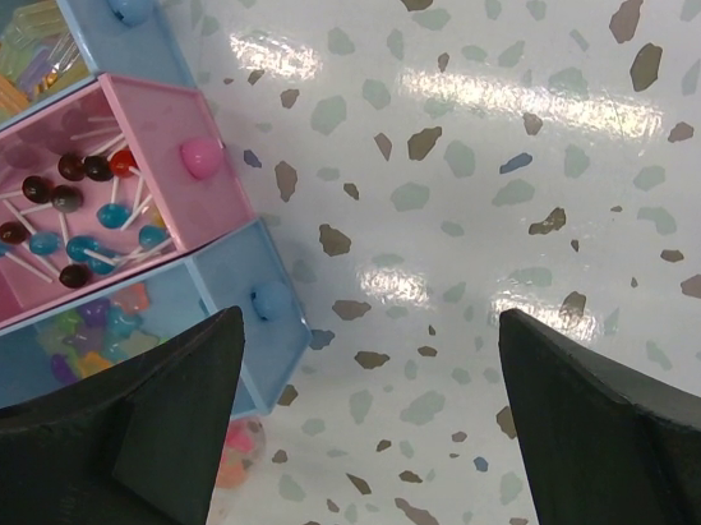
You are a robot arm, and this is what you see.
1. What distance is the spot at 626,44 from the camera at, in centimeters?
~22 cm
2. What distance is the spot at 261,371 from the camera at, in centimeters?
~22 cm
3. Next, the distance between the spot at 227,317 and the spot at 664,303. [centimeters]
~22 cm
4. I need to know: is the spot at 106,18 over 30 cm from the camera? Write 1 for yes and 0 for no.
0
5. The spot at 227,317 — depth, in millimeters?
~138 mm
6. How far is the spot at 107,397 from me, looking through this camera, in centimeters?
~8 cm
